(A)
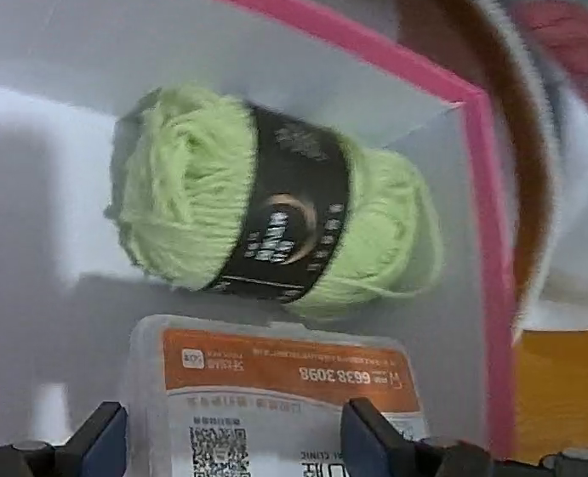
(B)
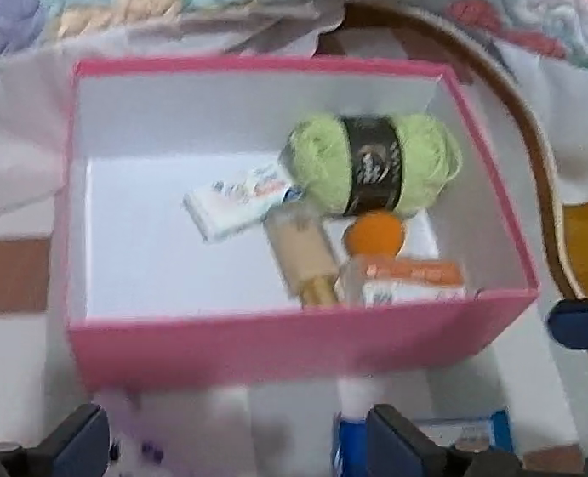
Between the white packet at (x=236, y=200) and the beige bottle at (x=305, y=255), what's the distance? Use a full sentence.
The distance separating the white packet at (x=236, y=200) and the beige bottle at (x=305, y=255) is roughly 6.8 centimeters.

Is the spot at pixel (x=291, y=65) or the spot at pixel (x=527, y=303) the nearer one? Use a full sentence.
Comparing the spot at pixel (x=291, y=65) with the spot at pixel (x=527, y=303), the nearer to the camera is the spot at pixel (x=527, y=303).

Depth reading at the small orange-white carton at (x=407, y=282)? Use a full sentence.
The distance from the camera to the small orange-white carton at (x=407, y=282) is 44.3 centimeters.

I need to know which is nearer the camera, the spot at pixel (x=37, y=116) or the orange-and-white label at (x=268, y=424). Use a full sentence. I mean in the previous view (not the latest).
From the camera's viewpoint, the closer of the spot at pixel (x=37, y=116) and the orange-and-white label at (x=268, y=424) is the orange-and-white label at (x=268, y=424).

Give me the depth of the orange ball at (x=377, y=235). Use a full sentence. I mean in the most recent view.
The orange ball at (x=377, y=235) sits 46.9 centimeters from the camera.

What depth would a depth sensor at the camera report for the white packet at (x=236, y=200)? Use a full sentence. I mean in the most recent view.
The distance between the lens and the white packet at (x=236, y=200) is 46.8 centimeters.

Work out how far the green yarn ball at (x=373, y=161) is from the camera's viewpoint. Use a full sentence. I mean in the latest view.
The photo places the green yarn ball at (x=373, y=161) at a depth of 45.7 centimeters.

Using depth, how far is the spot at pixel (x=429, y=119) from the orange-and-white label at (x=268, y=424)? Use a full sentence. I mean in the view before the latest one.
From the spot at pixel (x=429, y=119) to the orange-and-white label at (x=268, y=424) it is 15.6 centimeters.

